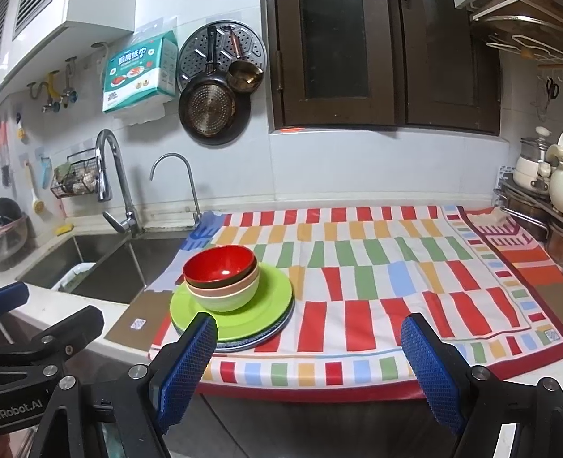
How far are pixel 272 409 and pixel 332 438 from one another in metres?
0.168

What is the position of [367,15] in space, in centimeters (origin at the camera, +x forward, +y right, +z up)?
(54.7, 20.9, 57.2)

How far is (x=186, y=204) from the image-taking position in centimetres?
89.7

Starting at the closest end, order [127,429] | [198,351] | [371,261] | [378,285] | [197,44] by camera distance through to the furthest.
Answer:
[127,429]
[198,351]
[378,285]
[371,261]
[197,44]

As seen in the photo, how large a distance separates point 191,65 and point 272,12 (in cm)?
29.0

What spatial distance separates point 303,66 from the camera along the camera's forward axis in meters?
0.701

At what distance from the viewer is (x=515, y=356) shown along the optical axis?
263 mm

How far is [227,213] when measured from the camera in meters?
0.857

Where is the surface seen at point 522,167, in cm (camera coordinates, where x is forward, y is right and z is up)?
(54.4, 67.0, 18.3)

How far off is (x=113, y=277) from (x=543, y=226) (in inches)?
45.83

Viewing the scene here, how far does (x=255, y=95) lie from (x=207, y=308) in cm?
58.6

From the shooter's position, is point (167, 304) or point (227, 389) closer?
point (227, 389)

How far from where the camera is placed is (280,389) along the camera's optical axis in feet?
1.111

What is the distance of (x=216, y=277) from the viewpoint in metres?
0.465

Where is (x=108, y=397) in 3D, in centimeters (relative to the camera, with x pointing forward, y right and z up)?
(6.1, -5.5, -5.0)

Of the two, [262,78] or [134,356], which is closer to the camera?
[134,356]

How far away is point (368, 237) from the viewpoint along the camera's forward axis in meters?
0.651

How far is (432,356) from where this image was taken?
77 millimetres

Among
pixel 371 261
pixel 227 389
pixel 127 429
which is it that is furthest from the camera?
pixel 371 261

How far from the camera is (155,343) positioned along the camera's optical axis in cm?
39.5

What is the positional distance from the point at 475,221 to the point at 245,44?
0.842m

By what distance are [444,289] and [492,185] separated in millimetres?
526

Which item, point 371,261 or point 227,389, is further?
point 371,261
